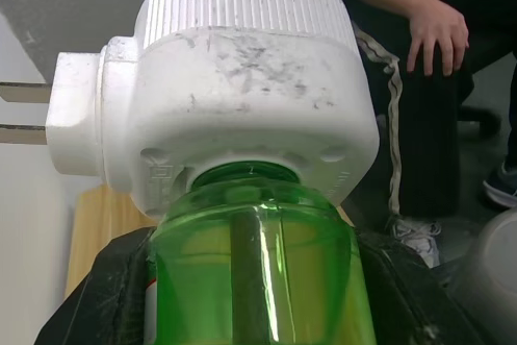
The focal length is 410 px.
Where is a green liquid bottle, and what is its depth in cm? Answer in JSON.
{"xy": [259, 298], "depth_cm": 6.3}
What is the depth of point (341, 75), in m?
0.08
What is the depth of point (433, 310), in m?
0.06
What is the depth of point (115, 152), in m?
0.08
